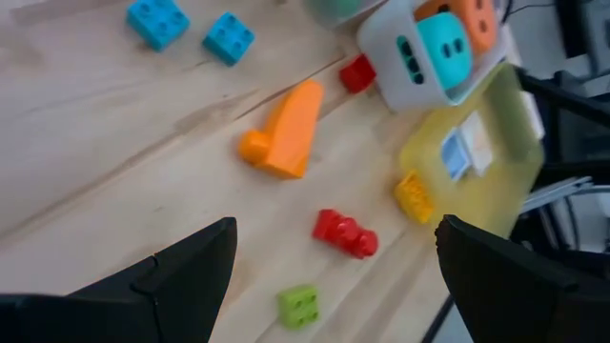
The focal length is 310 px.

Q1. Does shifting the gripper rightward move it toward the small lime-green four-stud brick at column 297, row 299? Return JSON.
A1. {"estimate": false}

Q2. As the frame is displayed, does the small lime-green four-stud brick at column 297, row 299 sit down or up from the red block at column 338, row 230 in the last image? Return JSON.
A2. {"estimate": "down"}

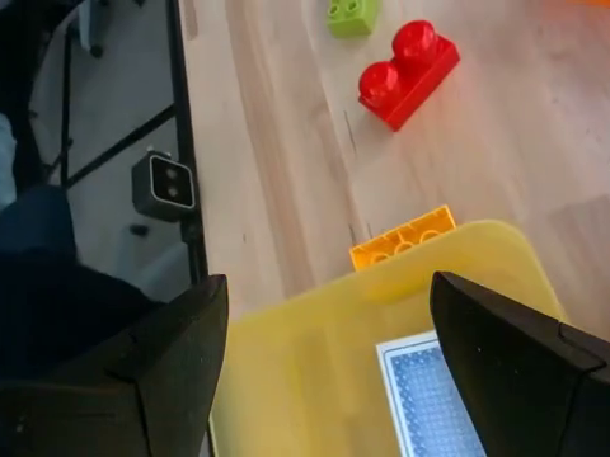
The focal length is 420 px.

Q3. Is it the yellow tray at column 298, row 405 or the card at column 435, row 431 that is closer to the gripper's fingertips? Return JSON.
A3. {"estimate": "card"}

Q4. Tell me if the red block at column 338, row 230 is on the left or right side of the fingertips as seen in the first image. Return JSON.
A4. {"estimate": "right"}

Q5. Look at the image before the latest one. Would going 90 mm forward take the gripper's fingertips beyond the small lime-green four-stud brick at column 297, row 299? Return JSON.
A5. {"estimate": false}

